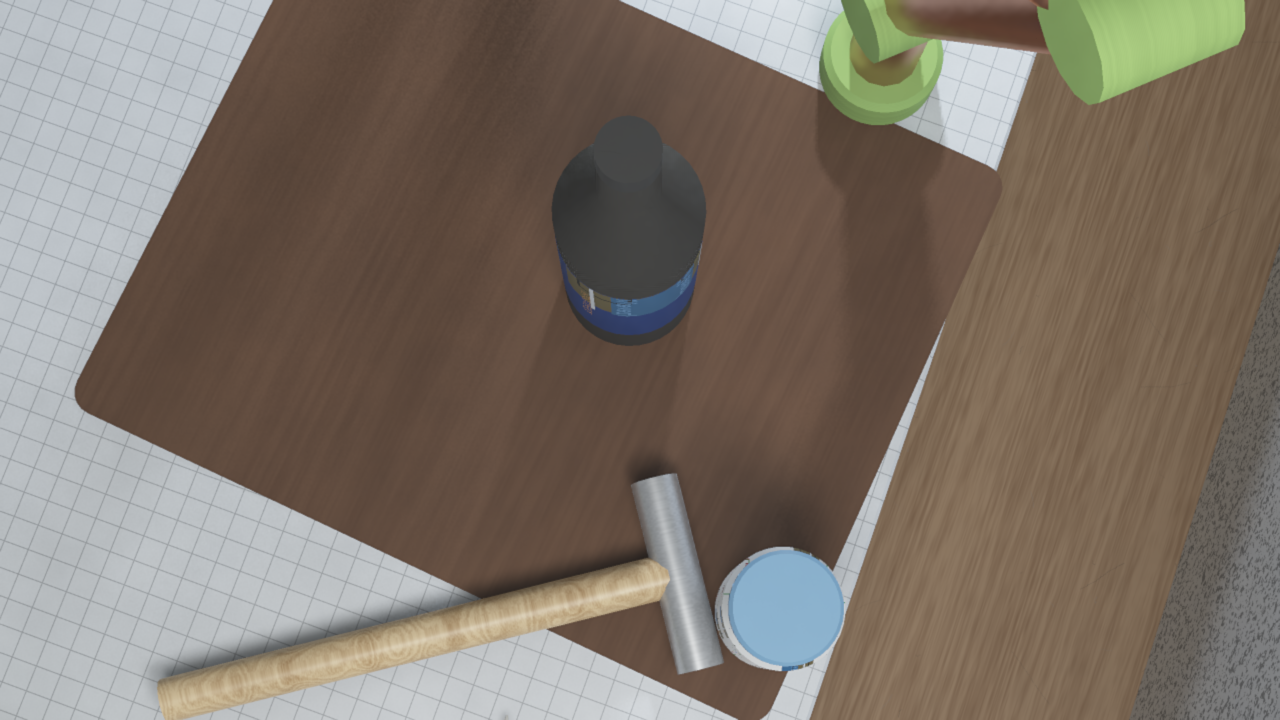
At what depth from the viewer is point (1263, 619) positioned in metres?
1.405

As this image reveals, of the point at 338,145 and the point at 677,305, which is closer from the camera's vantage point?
the point at 677,305

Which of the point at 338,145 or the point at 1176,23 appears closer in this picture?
the point at 1176,23

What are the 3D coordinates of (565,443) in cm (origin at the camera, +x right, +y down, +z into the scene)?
(-4.3, 4.8, 110.1)

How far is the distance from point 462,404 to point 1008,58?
386 mm

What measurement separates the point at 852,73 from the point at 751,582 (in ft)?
1.029

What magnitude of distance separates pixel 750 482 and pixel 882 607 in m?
0.624

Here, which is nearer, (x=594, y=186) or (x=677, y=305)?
(x=594, y=186)

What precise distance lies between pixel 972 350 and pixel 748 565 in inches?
31.18

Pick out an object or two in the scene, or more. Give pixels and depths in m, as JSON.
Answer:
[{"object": "bottle", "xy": [629, 233], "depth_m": 0.889}]

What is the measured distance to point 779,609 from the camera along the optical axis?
3.186 feet

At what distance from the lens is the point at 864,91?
1.097m

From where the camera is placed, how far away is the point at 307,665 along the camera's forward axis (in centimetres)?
105.7

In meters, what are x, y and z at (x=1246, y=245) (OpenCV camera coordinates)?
(0.554, -0.105, 1.735)

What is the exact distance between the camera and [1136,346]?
1.721 m

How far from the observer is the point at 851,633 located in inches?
66.21

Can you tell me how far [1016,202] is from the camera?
68.53 inches

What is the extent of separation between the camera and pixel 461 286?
111.5 centimetres
